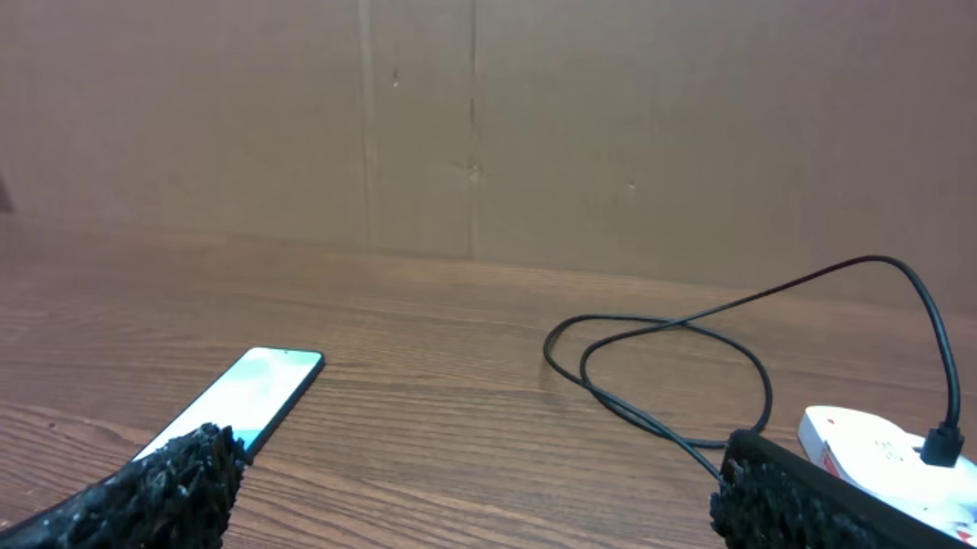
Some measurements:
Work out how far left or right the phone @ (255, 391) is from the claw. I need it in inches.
left 7.3 in
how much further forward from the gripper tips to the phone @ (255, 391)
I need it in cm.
around 24.7 cm
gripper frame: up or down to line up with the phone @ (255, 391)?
down
